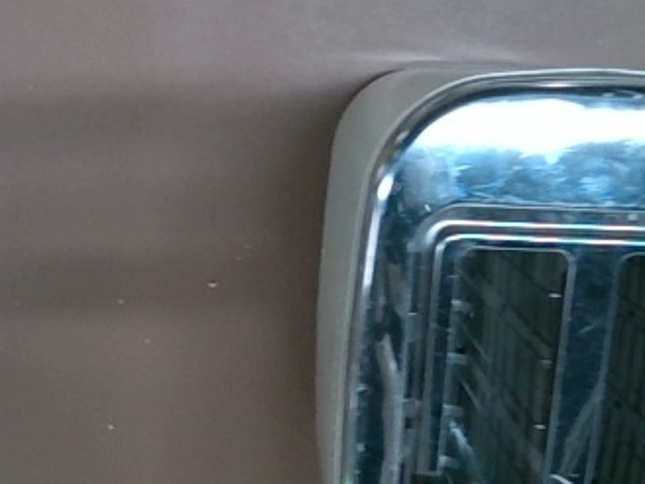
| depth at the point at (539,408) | 27.3 centimetres. |
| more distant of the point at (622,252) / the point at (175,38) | The point at (175,38). |
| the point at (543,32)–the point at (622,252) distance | 19.7 centimetres. |
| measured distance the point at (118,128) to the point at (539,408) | 26.2 centimetres. |
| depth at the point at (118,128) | 41.2 centimetres. |
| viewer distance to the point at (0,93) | 40.4 centimetres. |
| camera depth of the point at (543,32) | 41.4 centimetres. |
